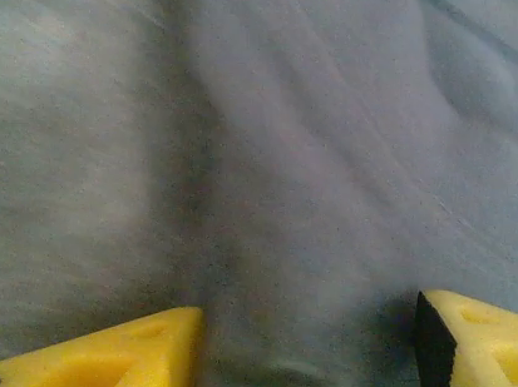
Required end-effector translation to the t-shirt near (414, 143)? Answer in a sentence. Seen from the gripper's frame, the fingertips reach the t-shirt near (414, 143) by moving 3.0 cm to the right, 0.8 cm up and 5.9 cm forward.
